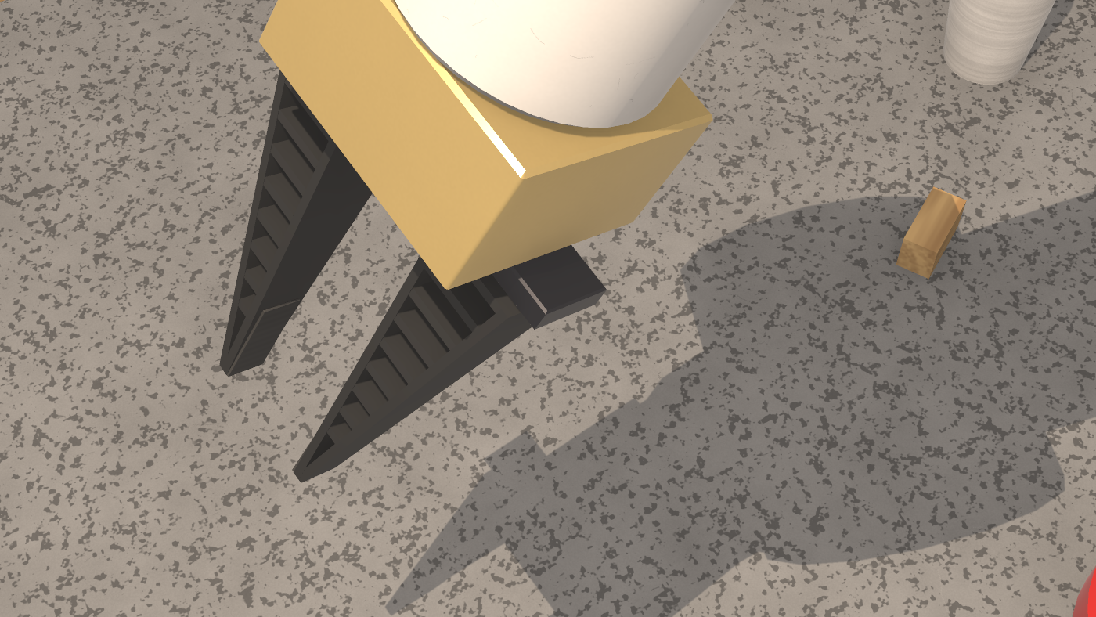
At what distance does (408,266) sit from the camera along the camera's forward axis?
83.8cm

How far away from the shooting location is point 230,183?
2.861 feet

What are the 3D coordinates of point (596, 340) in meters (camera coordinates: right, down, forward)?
(0.025, 0.017, 0.810)

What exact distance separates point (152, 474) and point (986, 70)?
0.515 metres

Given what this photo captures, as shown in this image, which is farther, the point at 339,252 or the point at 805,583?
the point at 339,252

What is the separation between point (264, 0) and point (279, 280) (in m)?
0.625

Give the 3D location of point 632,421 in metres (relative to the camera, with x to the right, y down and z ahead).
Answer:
(0.042, 0.057, 0.782)

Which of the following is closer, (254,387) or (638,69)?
(638,69)

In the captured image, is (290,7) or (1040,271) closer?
(290,7)

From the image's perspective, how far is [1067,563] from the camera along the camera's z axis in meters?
0.736

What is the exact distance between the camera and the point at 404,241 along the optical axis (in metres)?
0.848

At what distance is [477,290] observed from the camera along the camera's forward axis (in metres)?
0.308

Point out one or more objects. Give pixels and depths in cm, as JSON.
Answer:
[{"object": "block", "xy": [931, 232], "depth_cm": 81.6}]

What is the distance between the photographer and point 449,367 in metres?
0.327

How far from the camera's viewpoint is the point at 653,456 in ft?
2.530

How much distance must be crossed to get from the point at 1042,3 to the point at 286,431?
46.5cm

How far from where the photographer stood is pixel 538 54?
0.265 m

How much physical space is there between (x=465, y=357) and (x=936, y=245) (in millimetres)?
536
